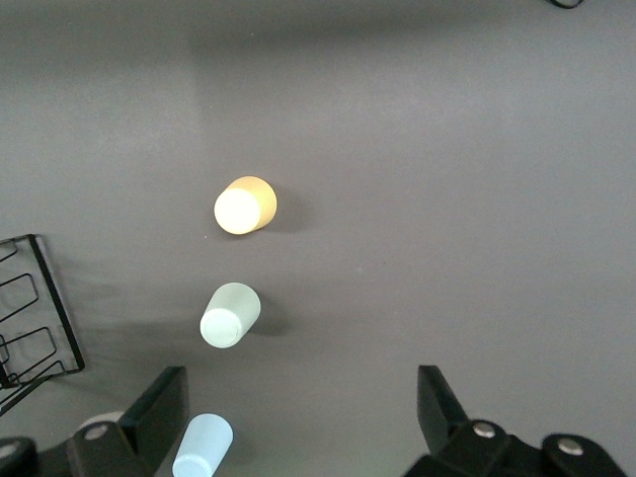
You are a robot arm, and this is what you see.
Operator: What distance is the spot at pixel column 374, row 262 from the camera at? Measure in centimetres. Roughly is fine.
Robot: Approximately 58 cm.
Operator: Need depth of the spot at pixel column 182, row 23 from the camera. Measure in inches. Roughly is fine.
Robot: 21 in from the camera.
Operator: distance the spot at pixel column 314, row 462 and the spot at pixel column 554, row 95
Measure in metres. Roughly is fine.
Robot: It's about 0.66 m.
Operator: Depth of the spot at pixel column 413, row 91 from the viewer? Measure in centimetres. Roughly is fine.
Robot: Roughly 53 cm from the viewpoint.
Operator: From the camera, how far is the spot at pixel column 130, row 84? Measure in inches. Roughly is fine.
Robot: The depth is 21 in.
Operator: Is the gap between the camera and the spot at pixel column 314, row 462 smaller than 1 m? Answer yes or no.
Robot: yes
